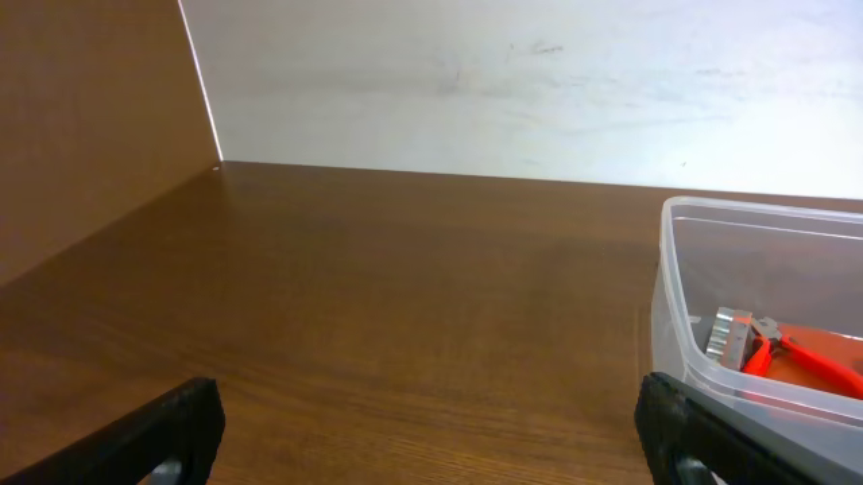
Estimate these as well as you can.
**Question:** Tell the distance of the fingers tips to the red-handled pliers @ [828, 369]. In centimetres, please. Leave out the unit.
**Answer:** 32.4

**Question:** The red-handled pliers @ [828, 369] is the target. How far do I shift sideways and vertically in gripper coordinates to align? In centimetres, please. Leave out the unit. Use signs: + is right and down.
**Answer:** 25.9, 12.6

